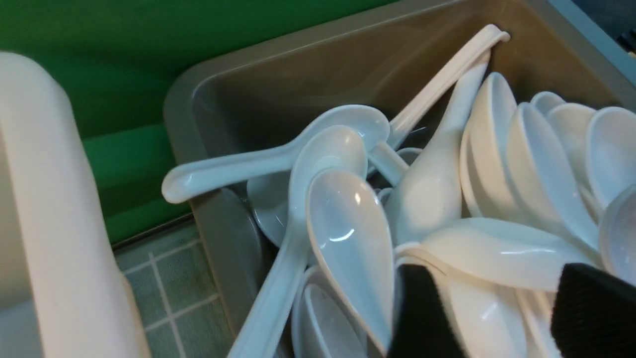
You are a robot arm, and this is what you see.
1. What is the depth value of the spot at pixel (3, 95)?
0.140 metres
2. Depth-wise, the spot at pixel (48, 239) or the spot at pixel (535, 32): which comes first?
the spot at pixel (48, 239)
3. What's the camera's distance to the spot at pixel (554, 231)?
0.176 metres
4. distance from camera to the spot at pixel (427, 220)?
0.192 metres
